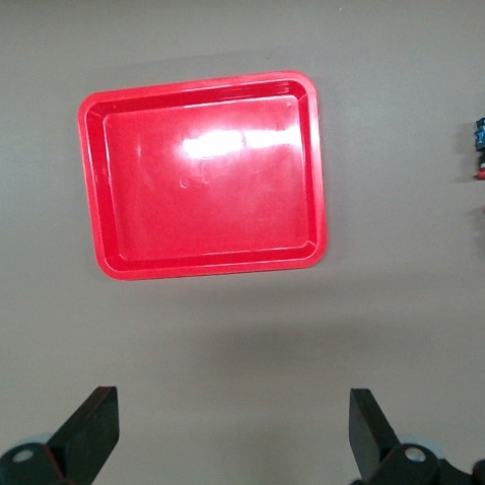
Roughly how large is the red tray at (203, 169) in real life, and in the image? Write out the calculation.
Real size ≈ 32.7 cm
Opposite edges: (87, 188), (320, 167)
Size in the image = sqrt((320 - 87)^2 + (188 - 167)^2) = 234 px
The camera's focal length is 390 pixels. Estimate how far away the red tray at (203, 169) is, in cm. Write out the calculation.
Depth = focal length * real size / size in the image = 390 * 32.7 / 234 = 54.5 cm
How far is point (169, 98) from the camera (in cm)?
54.7
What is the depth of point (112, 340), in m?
0.62
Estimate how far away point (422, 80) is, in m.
0.53
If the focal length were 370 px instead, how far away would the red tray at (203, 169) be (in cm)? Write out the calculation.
Depth = focal length * real size / size in the image = 370 * 32.7 / 234 = 51.7 cm
